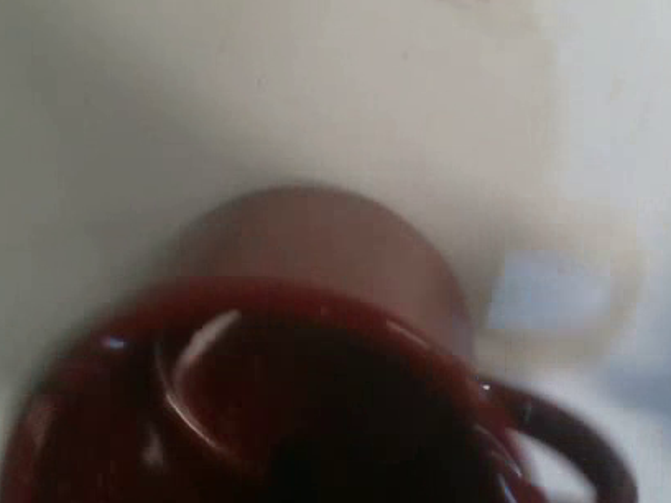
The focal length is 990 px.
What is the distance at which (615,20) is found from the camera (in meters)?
0.231

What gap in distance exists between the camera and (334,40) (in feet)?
0.778

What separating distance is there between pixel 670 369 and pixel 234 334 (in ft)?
0.372

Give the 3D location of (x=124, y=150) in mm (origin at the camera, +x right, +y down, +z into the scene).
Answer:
(-53, -25, 250)

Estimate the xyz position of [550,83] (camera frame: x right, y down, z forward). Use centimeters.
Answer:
(5.0, -3.9, 23.7)

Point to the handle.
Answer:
(583,475)

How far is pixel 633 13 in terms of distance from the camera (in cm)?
23.0

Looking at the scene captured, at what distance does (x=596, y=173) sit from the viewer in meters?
0.243

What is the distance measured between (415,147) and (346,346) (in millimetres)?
51

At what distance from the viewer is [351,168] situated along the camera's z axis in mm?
247

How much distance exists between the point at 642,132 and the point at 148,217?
12.3cm

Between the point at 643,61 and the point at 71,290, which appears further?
the point at 71,290

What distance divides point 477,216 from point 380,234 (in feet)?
0.115

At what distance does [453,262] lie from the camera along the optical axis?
253 millimetres

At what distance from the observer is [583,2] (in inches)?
9.07

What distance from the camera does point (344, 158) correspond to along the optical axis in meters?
0.247
